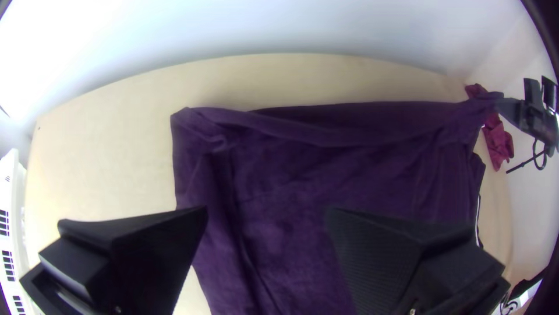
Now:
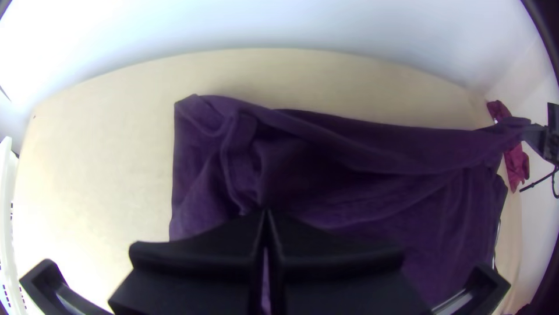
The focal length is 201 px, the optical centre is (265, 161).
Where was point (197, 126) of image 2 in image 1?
[192, 125]
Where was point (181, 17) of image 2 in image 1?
[170, 30]
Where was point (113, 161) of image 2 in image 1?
[124, 158]
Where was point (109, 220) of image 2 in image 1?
[124, 206]
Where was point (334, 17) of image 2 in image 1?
[306, 20]
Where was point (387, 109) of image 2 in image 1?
[351, 99]
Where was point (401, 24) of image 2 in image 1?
[371, 20]
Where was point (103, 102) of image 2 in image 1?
[109, 110]
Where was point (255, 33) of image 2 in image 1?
[236, 40]
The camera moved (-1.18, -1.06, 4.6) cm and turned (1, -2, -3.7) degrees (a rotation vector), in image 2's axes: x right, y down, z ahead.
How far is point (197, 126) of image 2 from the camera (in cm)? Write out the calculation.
Same point in image 1: (192, 125)
Lens distortion: small
With the camera's turn undone = (192, 125) rotated by (-1, 2, 3.7) degrees = (202, 125)
Parallax in x = 202 - 197 = 5 px, too small to triangulate
Depth by eye ~ 16.0 cm
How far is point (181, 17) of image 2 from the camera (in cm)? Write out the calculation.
Same point in image 1: (170, 30)
Lens distortion: too large to triangulate
Depth by eye ~ 23.6 cm
